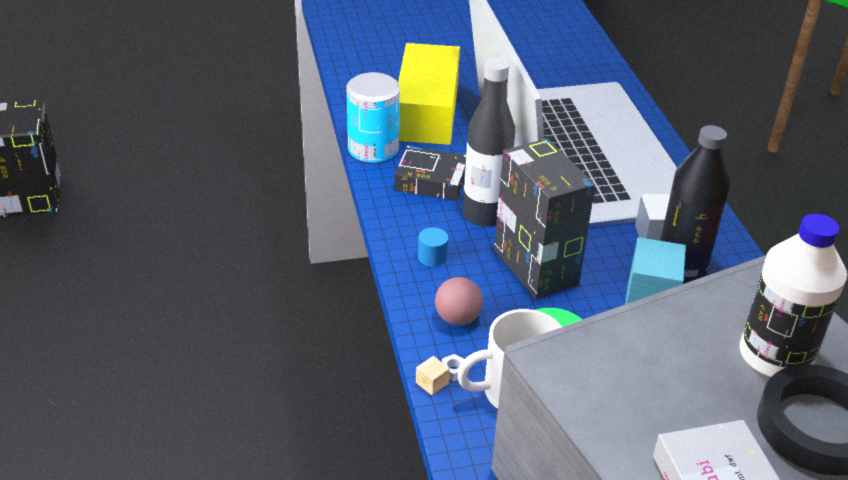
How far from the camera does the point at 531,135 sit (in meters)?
1.317

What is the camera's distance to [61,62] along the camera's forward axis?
293.0 centimetres

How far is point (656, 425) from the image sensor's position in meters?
0.910

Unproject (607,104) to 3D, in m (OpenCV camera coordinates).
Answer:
(0.283, -0.209, 1.617)

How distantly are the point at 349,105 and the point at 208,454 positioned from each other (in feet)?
2.531

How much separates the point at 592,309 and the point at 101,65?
206.4 cm

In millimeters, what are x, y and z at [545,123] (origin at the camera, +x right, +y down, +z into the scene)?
(182, -175, 1570)

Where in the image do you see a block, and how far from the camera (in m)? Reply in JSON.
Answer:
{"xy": [432, 375], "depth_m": 1.150}

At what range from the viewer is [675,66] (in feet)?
9.853

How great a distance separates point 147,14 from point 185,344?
4.693 feet

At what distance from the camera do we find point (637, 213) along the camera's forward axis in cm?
139.3

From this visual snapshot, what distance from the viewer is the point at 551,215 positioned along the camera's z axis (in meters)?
1.207

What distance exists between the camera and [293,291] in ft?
7.307

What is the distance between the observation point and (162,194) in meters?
2.476

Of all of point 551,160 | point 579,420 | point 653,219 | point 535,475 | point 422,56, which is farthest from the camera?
point 422,56

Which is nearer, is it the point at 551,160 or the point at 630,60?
the point at 551,160

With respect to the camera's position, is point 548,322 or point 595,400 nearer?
point 595,400

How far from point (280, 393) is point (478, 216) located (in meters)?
0.778

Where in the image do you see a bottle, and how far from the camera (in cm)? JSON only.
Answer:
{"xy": [698, 202], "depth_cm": 123.3}
